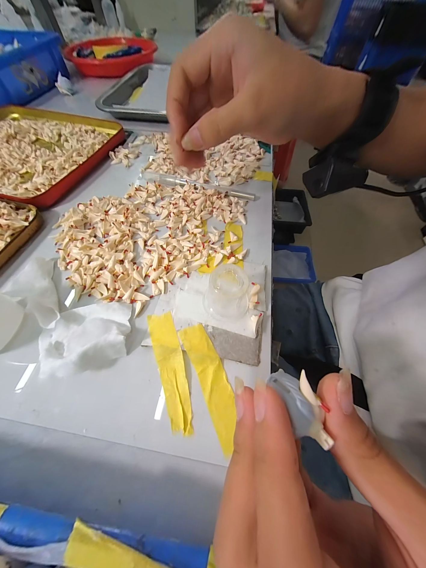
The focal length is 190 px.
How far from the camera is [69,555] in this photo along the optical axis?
0.075m

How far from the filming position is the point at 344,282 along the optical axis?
0.320m

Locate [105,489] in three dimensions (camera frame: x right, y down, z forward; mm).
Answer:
(-61, 118, 106)

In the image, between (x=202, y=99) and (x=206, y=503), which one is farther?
(x=202, y=99)

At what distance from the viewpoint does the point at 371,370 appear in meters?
0.203

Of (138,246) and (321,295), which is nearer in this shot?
(138,246)

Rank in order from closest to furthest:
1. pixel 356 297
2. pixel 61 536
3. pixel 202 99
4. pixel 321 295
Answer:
pixel 61 536, pixel 202 99, pixel 356 297, pixel 321 295

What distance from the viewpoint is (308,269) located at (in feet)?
3.389

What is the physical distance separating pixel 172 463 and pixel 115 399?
2.19 inches

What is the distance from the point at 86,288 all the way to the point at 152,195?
13.9cm

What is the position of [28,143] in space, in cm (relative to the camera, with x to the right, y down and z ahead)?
(-27.9, -21.2, 28.1)

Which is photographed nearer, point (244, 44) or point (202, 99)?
point (244, 44)

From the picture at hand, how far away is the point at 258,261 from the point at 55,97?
1.807ft

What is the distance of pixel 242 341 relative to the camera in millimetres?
145

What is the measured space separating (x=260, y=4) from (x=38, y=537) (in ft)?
5.653

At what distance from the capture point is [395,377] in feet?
0.608

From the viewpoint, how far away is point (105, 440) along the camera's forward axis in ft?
0.389

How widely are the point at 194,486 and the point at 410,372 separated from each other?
0.213 m

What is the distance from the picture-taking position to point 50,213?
0.219 meters

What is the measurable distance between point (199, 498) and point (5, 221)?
27.9 cm

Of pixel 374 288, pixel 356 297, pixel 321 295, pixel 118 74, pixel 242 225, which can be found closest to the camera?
pixel 242 225

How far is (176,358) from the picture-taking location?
138 mm

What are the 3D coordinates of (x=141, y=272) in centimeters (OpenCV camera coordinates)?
(-6.7, -1.1, 17.4)
